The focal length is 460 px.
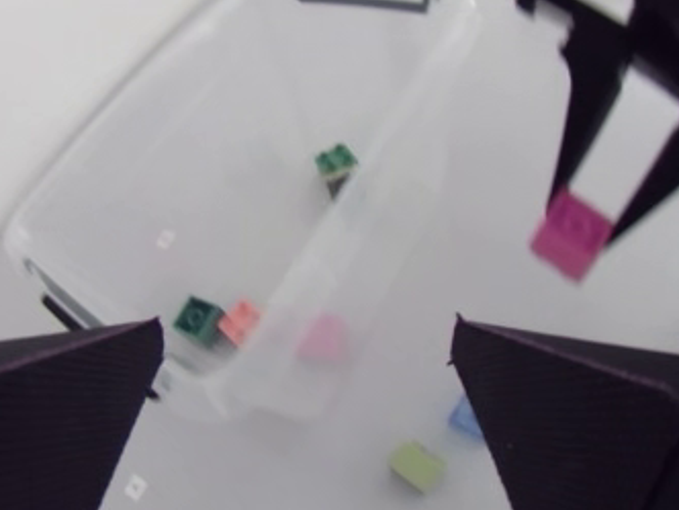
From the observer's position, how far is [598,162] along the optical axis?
0.38m

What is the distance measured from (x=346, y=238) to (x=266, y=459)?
0.20 metres

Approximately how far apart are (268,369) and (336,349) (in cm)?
17.9

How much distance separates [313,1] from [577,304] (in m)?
0.31

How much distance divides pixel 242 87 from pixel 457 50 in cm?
18.6

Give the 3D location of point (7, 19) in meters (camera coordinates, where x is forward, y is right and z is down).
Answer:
(0.403, -0.403, -0.279)

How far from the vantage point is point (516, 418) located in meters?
0.08

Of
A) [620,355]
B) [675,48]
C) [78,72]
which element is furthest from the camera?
[78,72]

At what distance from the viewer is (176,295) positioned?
38.9cm

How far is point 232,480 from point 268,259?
18.5 centimetres

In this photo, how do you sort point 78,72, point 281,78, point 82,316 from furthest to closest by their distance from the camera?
point 78,72 → point 281,78 → point 82,316

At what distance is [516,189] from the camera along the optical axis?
1.251 ft

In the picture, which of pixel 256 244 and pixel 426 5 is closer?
pixel 426 5

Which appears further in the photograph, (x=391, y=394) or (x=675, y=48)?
(x=391, y=394)

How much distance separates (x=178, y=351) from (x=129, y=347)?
291 millimetres

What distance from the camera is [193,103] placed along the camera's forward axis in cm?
31.2

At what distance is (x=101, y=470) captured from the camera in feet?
0.24

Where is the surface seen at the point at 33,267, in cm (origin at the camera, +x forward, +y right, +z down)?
(21.0, -16.3, 1.0)

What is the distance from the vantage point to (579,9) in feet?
0.56

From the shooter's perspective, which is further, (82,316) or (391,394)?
(391,394)

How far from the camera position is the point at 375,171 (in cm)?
19.2

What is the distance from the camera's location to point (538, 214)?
36.5 cm

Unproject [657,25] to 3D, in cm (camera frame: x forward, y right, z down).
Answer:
(14.2, 13.5, -9.0)
